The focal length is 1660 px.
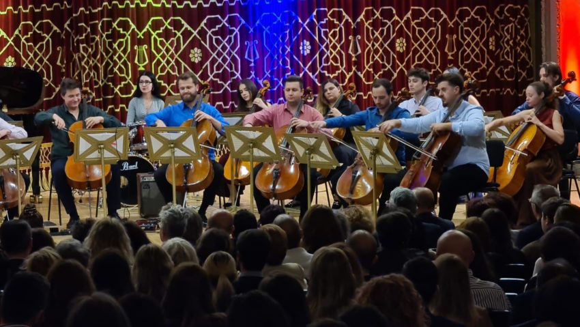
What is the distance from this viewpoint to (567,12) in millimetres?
21955

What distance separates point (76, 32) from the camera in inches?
845

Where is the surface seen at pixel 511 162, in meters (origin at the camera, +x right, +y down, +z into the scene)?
(1.92, -0.01, 14.43)

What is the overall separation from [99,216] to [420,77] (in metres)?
3.58

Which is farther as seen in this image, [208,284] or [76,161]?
[76,161]

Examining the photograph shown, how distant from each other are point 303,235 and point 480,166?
13.8 feet

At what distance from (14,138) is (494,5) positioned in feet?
34.6

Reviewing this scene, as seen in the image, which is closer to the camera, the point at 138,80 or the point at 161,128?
the point at 161,128

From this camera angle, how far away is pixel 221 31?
22.2m

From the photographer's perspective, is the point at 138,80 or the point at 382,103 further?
the point at 138,80

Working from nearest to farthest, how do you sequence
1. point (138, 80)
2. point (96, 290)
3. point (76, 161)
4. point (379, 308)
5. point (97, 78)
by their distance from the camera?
point (379, 308)
point (96, 290)
point (76, 161)
point (138, 80)
point (97, 78)

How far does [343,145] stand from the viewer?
53.0 ft

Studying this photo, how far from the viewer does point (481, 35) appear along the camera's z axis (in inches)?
941

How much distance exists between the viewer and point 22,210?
14050 millimetres

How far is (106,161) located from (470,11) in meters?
11.0

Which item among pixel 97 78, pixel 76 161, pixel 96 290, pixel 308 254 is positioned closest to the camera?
pixel 96 290

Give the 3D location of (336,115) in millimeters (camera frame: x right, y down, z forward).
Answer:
(436, -452, 15753)

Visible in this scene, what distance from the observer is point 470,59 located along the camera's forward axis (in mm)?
23851

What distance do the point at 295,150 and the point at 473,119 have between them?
162 centimetres

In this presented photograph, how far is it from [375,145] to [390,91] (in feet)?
6.13

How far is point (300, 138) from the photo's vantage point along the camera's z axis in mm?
13629

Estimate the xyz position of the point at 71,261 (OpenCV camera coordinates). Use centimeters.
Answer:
(-89, 40, 682)

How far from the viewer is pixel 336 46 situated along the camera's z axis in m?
22.9
